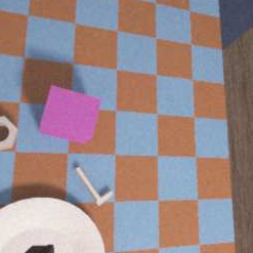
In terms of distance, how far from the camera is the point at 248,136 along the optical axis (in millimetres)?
773

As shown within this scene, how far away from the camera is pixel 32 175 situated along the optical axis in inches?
13.61

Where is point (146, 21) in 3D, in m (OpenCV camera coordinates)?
(0.030, -0.151, 0.426)

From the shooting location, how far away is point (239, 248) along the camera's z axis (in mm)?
784

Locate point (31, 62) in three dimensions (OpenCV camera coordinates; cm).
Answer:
(-11.2, -7.6, 37.1)

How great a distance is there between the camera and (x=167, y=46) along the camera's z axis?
427 millimetres

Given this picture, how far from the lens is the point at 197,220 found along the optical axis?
38.6 centimetres

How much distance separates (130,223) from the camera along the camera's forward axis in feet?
1.191

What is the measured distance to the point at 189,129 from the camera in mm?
409

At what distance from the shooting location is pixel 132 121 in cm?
39.0

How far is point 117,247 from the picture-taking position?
35.4 centimetres
